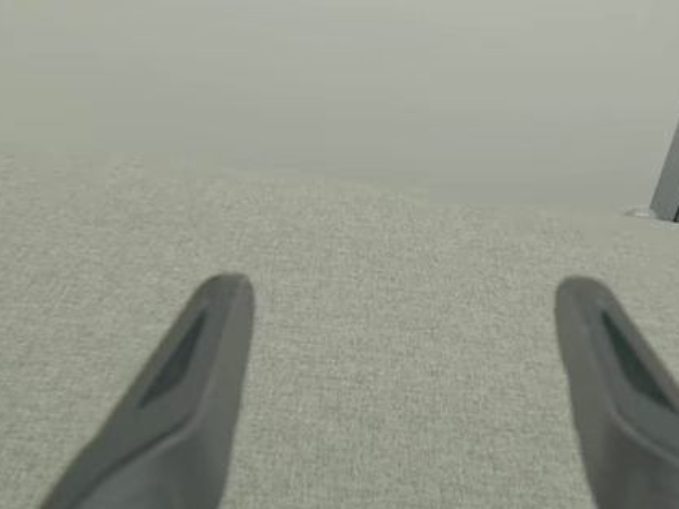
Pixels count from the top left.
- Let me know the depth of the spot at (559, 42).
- ~68 centimeters
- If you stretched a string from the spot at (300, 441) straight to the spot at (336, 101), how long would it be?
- ~51 centimeters
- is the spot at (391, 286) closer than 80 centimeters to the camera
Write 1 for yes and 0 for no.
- 1
